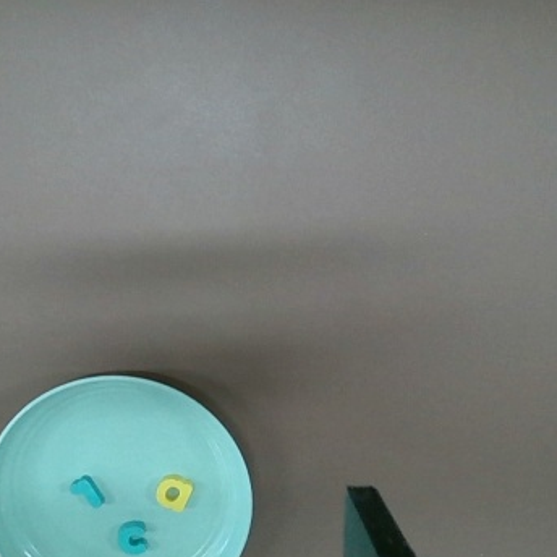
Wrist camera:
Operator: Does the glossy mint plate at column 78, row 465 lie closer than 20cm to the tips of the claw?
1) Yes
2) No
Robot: 2)
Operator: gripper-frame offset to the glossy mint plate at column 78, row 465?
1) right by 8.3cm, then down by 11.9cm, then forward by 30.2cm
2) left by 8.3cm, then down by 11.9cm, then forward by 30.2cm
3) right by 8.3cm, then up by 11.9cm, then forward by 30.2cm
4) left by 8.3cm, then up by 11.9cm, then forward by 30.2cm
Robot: 2)
